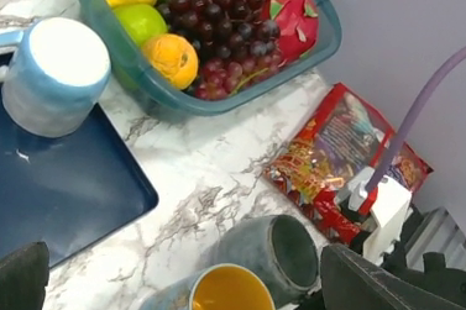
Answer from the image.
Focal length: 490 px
Question: From the camera's view, which side of the gripper, left or right, is the same side the handle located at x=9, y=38 is on?
Answer: left

Question: From the camera's view, if a tape measure were pulled out from the handle to reach the gripper, which way would it extend, left or right?
Answer: right

